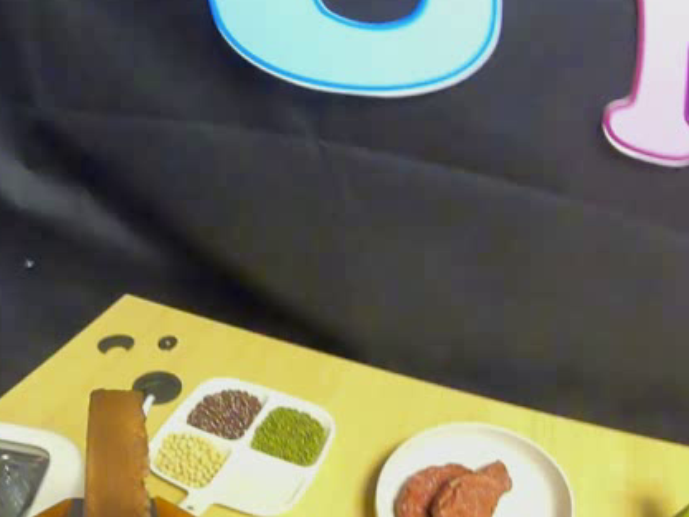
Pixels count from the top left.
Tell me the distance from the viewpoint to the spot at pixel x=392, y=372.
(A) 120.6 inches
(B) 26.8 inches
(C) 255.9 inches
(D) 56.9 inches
(B) 26.8 inches
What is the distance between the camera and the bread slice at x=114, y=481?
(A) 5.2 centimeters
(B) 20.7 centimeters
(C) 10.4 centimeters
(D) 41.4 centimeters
(C) 10.4 centimeters
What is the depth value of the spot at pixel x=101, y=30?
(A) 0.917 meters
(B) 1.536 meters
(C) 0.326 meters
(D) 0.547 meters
(D) 0.547 meters
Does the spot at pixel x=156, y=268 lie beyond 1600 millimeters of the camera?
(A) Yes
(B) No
(B) No
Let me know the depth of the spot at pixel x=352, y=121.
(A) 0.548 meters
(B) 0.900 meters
(A) 0.548 meters
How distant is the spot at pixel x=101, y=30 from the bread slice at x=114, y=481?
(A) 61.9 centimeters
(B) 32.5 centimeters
(A) 61.9 centimeters
